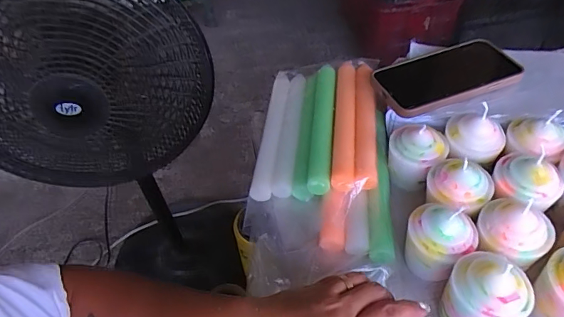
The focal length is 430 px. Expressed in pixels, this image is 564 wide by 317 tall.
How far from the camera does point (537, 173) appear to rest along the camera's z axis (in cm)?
38.2

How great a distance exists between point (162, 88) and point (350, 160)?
16.52 inches

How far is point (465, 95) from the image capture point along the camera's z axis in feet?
1.547

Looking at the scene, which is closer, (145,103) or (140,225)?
(145,103)

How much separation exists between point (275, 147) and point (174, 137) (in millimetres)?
355

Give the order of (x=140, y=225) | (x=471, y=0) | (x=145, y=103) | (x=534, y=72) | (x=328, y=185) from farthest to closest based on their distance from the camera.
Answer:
1. (x=471, y=0)
2. (x=140, y=225)
3. (x=145, y=103)
4. (x=534, y=72)
5. (x=328, y=185)

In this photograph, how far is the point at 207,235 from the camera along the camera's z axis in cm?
129.2

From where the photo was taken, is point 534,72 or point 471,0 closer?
point 534,72

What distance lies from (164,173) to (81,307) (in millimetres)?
1169

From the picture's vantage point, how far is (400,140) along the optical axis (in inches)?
17.17

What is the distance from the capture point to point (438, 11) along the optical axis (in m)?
1.624

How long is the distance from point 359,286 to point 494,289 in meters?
0.097

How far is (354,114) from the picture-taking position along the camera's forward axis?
19.08 inches

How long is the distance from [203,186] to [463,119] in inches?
44.13

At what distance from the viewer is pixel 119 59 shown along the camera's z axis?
62.9 centimetres

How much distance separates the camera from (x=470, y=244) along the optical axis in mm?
355

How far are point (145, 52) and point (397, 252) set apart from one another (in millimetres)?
456

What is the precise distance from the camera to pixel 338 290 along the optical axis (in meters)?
0.331

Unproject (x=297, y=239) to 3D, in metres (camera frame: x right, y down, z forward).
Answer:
(0.015, 0.079, 0.419)

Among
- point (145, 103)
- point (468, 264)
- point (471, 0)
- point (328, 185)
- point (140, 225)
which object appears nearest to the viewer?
point (468, 264)

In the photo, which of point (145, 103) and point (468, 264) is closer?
point (468, 264)

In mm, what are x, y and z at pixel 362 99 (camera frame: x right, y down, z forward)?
(93, -68, 495)

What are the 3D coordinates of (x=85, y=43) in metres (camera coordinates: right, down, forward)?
(-0.280, -0.165, 0.614)
